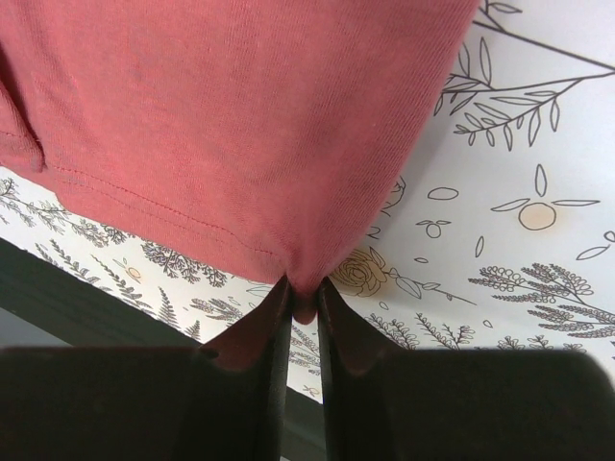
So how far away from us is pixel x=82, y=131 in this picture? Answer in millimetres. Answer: 136 mm
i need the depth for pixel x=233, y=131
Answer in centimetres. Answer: 11.3 cm
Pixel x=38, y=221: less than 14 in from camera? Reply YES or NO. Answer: YES
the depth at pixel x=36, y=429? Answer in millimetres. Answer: 30 mm
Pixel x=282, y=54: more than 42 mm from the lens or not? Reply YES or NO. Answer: YES
